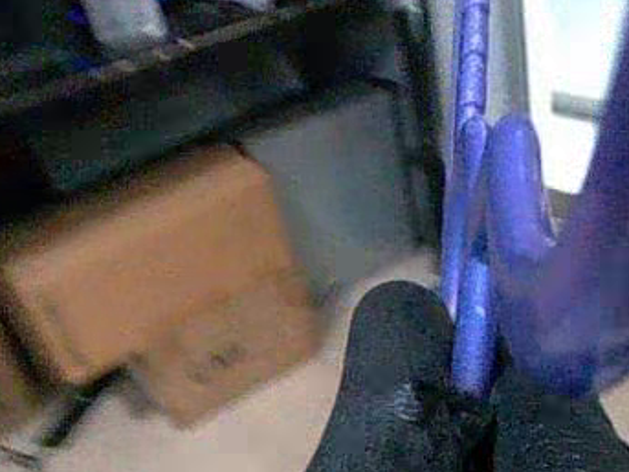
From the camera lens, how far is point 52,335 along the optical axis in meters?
1.211

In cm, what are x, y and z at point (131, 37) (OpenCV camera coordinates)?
(-28.9, -31.6, 123.7)

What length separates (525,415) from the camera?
71 millimetres

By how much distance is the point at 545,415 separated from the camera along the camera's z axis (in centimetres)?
7.0

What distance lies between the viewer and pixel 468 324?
0.085m

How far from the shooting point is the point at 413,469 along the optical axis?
64mm

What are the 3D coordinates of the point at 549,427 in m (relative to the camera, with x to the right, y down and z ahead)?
(0.022, 0.018, 0.068)

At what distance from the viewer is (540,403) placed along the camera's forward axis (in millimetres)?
72

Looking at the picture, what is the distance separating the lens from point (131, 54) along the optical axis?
116.8cm

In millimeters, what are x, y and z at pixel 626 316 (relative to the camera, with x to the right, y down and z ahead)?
(33, 8, 74)

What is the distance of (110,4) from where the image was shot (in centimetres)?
120.5

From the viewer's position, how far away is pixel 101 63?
3.749 feet
